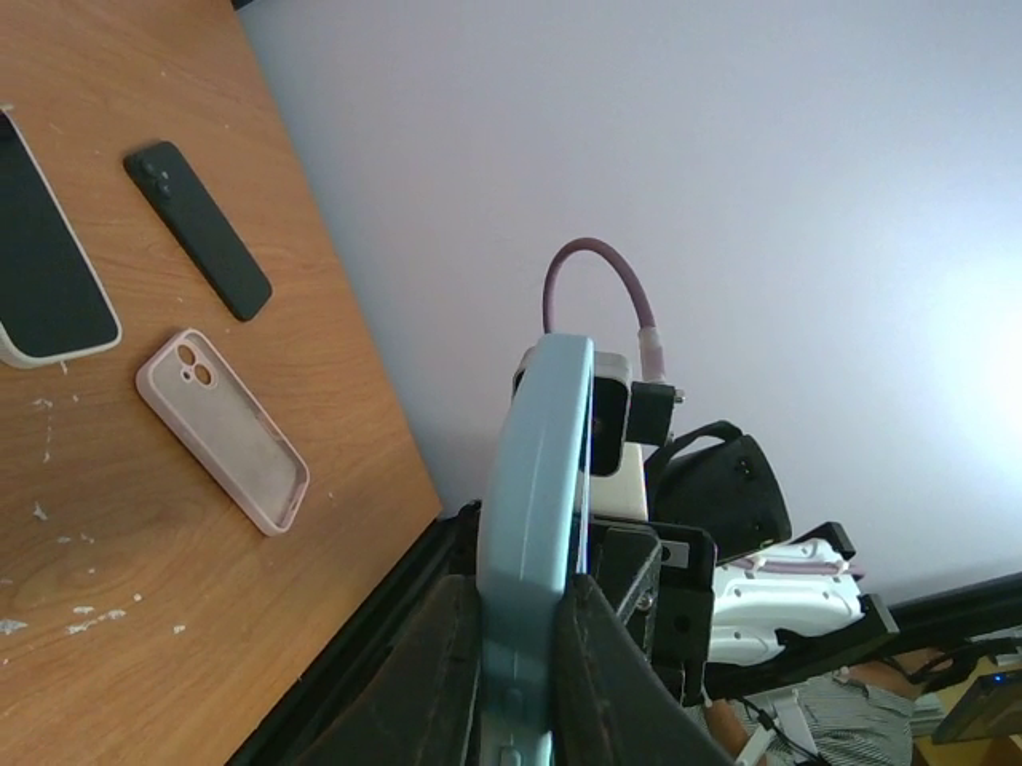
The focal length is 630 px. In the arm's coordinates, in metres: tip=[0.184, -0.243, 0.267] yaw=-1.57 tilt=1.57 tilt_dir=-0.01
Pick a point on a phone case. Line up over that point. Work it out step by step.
Phone case: at (538, 477)
Spot straight below the gripper: left of the image
Offset right in the image ≈ -0.021 m, after correcting for the viewing angle (in raw pixels, the point is right of the landing spot)
Offset up in the image ≈ 0.001 m
Image right, in the arm's axes = (cos(yaw), sin(yaw)) = (cos(-1.57), sin(-1.57)) = (0.001, -1.000)
Image up, in the arm's axes = (-sin(yaw), cos(yaw)) = (1.000, 0.001)
Move = offset right × image right + offset up × image up = -0.021 × (0.001, -1.000) + 0.001 × (1.000, 0.001) = (0.001, 0.021) m
Target = tip + move = (0.184, -0.243) + (0.001, 0.021) = (0.185, -0.222) m
Distance to move = √(0.001² + 0.021²) = 0.021 m
Lined up already (within 0.02 m)? 0.021 ≥ 0.02, so no
